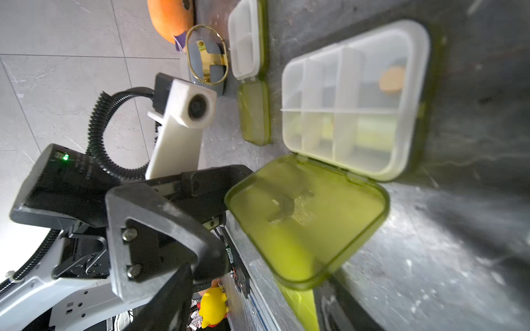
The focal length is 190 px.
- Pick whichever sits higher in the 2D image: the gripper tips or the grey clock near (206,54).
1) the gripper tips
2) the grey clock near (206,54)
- 2)
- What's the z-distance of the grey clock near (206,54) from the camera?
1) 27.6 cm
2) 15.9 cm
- 1)
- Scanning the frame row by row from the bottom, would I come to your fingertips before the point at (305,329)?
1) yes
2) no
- 2)
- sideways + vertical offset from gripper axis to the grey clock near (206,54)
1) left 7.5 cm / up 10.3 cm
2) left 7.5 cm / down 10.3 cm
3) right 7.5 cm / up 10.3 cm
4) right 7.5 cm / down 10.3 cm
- 1)
